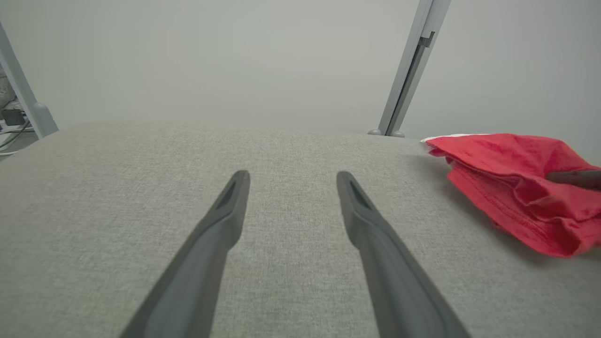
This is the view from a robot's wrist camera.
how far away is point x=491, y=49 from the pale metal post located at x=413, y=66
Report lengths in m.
0.186
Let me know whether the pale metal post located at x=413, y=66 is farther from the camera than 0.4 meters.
Yes
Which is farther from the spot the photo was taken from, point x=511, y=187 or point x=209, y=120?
point x=209, y=120
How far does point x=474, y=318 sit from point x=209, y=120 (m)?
0.674
